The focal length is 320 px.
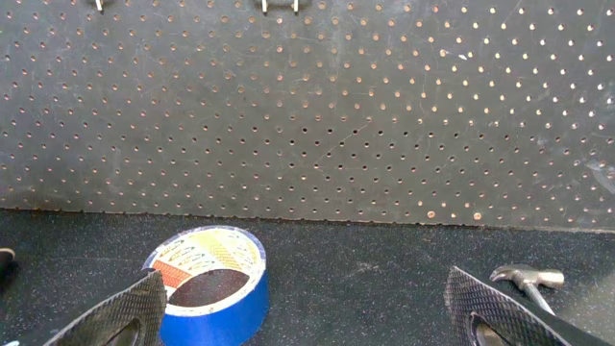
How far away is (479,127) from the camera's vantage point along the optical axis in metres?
0.32

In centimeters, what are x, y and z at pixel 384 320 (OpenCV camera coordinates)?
(6.4, 11.7, 25.3)

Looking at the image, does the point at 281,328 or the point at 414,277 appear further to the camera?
the point at 414,277

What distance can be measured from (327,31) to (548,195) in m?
0.29

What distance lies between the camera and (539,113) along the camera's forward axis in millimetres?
311

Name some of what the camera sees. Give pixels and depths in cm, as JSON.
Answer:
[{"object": "blue tape roll", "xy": [208, 279], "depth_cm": 28.5}, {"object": "hammer", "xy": [525, 279], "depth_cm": 26.8}]

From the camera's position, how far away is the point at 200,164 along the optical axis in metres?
0.34

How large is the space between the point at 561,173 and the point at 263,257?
32.3 centimetres

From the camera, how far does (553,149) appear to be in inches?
12.70

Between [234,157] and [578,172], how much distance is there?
1.198 feet

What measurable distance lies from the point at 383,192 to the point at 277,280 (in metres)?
0.15

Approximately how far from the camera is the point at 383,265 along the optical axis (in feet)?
0.99

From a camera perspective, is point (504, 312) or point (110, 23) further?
point (110, 23)

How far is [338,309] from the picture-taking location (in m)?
0.26

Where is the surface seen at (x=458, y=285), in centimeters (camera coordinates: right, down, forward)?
(4.5, 3.2, 9.2)

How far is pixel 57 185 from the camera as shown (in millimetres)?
359

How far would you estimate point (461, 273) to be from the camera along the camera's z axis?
0.09m

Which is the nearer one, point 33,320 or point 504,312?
point 504,312
